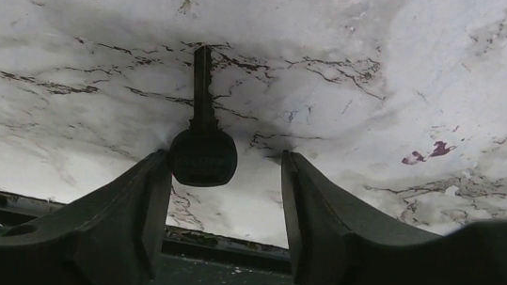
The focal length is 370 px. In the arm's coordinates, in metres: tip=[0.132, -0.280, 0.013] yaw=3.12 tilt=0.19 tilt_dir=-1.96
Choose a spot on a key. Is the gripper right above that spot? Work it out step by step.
Key: pixel (202, 151)
Where the gripper would land: (225, 160)
Gap right in the picture ≈ -0.008 m
Gap up in the picture ≈ 0.011 m
Picture right, in the arm's axes = (cos(yaw), sin(yaw)) = (cos(3.12), sin(3.12)) = (-1.000, 0.022)
Picture up, in the arm's axes = (-sin(yaw), cos(yaw)) = (-0.022, -1.000)
Move = gap right × picture right + gap up × picture up = -0.008 × (-1.000, 0.022) + 0.011 × (-0.022, -1.000) = (0.008, -0.011) m
New position = tip + move = (0.132, -0.280) + (0.008, -0.011) = (0.140, -0.291) m
Distance to move = √(0.008² + (-0.011)²) = 0.014 m
Lined up (within 0.02 m)? 0.014 < 0.02, so yes
